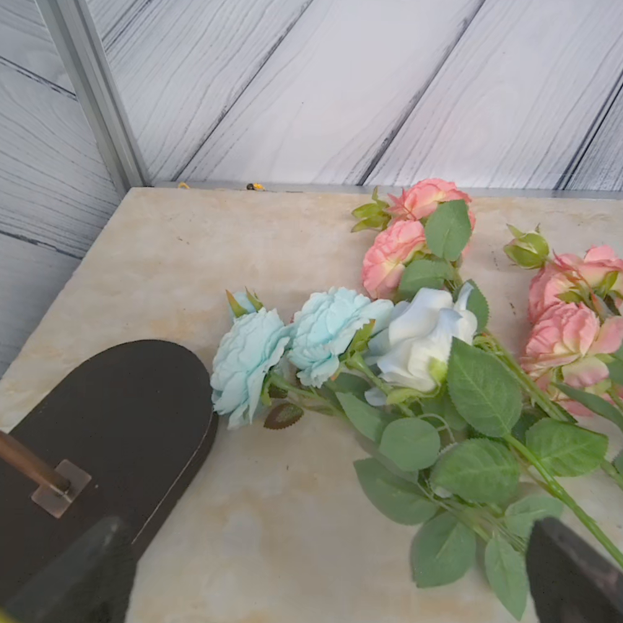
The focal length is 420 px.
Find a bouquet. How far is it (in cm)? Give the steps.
Pixel: (464, 414)
Edge pixels: (488, 582), (620, 259)
Size in pixels = sqrt((620 - 488)^2 + (582 - 259)^2) = 349 px
Real size ≈ 20.5 cm
Depth = focal length * real size / size in pixels = 420 * 20.5 / 349 = 24.7 cm
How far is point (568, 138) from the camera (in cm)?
41.5
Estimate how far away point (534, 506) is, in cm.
22.7
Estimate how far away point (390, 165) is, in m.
0.444
